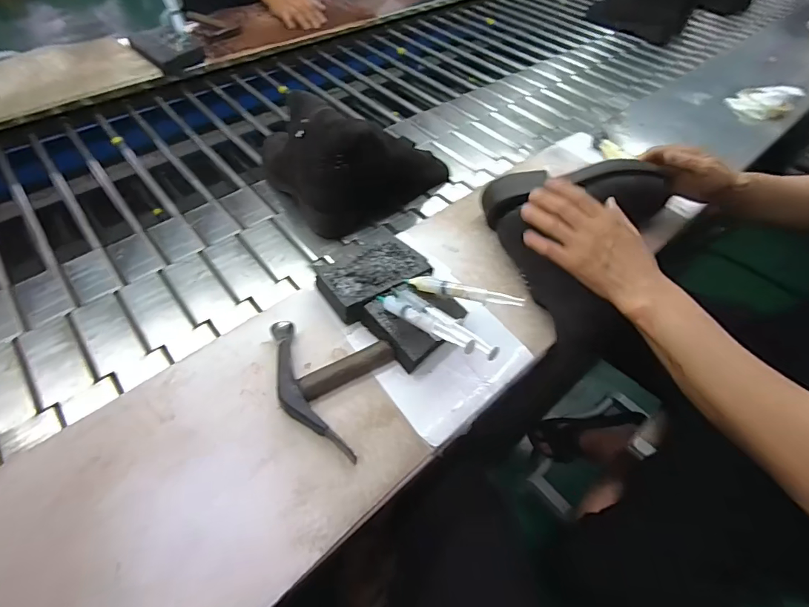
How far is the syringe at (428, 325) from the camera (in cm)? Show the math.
Edge pixels: (385, 295), (476, 347)
True size ~ 11.0 cm
Apparent size = sqrt((476 - 385)**2 + (347 - 295)**2) = 105 px
Focal length ~ 430 px
Depth = focal length * true size / apparent size = 430 * 11.0 / 105 = 45.0 cm
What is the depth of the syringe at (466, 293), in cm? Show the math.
Edge pixels: (408, 280), (524, 305)
True size ~ 13.5 cm
Apparent size = sqrt((524 - 408)**2 + (305 - 280)**2) = 119 px
Depth = focal length * true size / apparent size = 430 * 13.5 / 119 = 48.8 cm
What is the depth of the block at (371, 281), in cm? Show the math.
Edge pixels: (330, 307), (416, 251)
True size ~ 13.0 cm
Apparent size = sqrt((416 - 330)**2 + (307 - 251)**2) = 103 px
Depth = focal length * true size / apparent size = 430 * 13.0 / 103 = 54.3 cm
